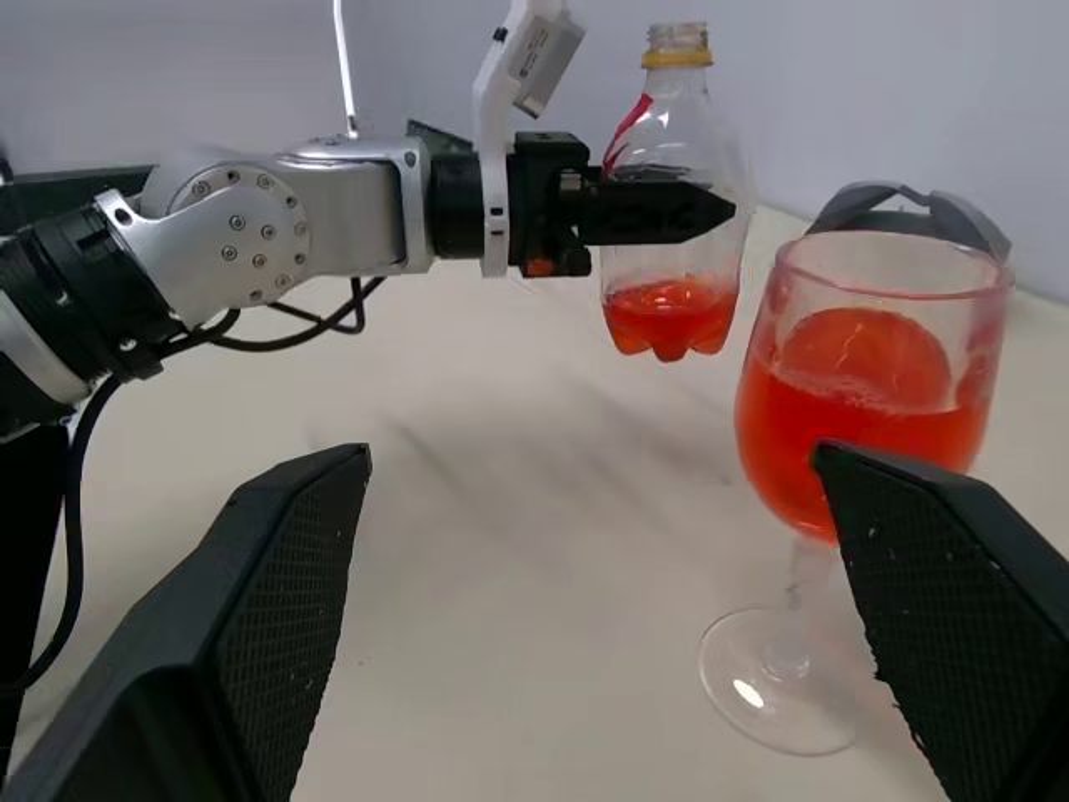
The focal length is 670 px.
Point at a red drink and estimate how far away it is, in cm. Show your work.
Pixel: (673, 316)
Endpoints: (611, 330), (734, 308)
Apparent span = √((734 − 611)² + (330 − 308)²) = 125 px
True span ≈ 6.4 cm
Distance from the camera = focal length × true span ÷ apparent span = 670 × 6.4 ÷ 125 = 34.3 cm
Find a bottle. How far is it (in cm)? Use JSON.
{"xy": [662, 141], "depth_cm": 28.5}
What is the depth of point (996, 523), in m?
0.070
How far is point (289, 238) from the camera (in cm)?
26.1
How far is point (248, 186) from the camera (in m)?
0.247
